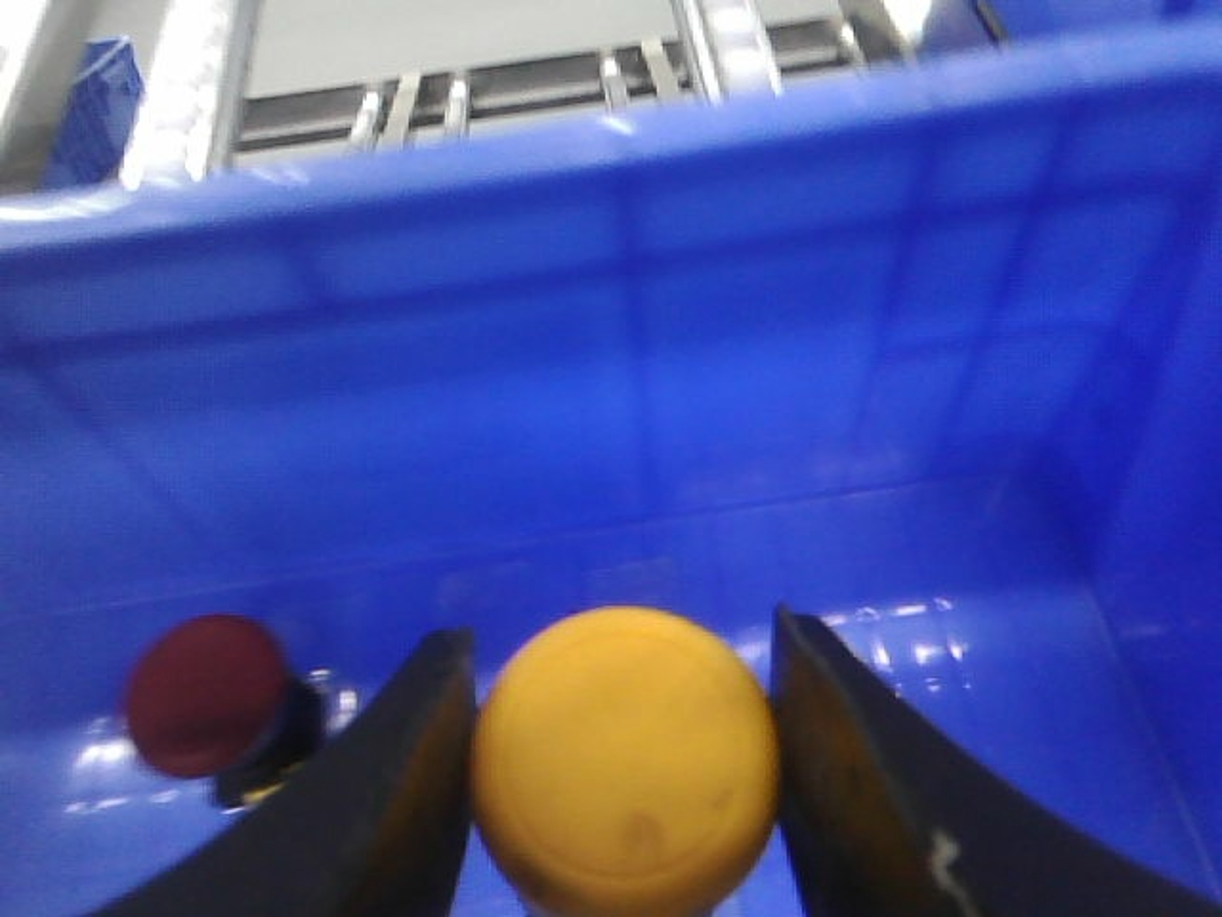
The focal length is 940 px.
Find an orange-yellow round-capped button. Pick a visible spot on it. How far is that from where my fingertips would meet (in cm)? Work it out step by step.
Where the fingertips would meet: pixel (629, 694), depth ≈ 11.7 cm
Orange-yellow round-capped button: pixel (625, 768), depth ≈ 10.7 cm
Ahead = object depth - fingertip depth = 10.7 - 11.7 = -1.0 cm
Right of the fingertips ≈ -0.1 cm
Down from the fingertips ≈ 0.6 cm
Total distance = √(ahead² + right² + down²) = √((-1.0)² + (-0.1)² + 0.6²) = 1.2 cm
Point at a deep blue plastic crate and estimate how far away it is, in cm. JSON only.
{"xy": [854, 348], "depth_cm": 25.1}
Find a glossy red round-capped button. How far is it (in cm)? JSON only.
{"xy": [210, 686], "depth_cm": 22.7}
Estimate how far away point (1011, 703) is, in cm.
27.7
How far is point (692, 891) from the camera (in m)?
0.101
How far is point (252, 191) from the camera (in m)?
0.193
